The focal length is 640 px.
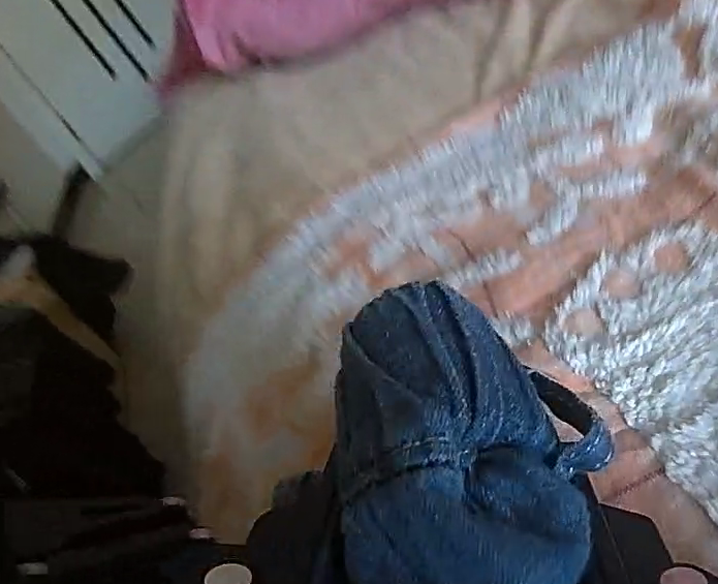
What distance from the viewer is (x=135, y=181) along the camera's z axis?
2426mm

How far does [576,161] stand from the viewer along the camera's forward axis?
10.33 inches

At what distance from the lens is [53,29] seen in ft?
7.50

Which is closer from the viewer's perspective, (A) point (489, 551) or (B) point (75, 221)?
(A) point (489, 551)

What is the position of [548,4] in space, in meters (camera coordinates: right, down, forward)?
(0.121, -0.194, 0.381)

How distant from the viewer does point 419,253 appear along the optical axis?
269 mm

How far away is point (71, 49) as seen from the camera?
2363 mm

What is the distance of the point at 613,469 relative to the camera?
164 millimetres

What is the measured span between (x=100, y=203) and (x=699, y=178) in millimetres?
2646

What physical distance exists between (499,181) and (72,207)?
108.23 inches

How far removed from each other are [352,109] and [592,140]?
0.620 ft

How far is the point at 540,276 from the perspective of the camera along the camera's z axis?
225 millimetres

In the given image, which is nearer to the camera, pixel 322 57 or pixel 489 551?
pixel 489 551

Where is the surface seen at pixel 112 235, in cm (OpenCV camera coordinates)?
(-91.2, -20.8, 220.6)

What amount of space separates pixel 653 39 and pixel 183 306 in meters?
0.31

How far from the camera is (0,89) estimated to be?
7.730 ft

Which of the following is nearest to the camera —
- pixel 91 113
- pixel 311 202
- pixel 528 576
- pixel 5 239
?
pixel 528 576

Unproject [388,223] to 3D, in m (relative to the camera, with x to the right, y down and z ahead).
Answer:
(0.014, -0.032, 0.295)

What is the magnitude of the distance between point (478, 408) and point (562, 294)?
0.12m

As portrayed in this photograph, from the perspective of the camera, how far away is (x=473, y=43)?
0.40 metres

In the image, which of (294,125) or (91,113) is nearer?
(294,125)

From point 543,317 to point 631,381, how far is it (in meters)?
0.04

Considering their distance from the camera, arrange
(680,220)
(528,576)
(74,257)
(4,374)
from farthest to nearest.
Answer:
(74,257)
(680,220)
(4,374)
(528,576)
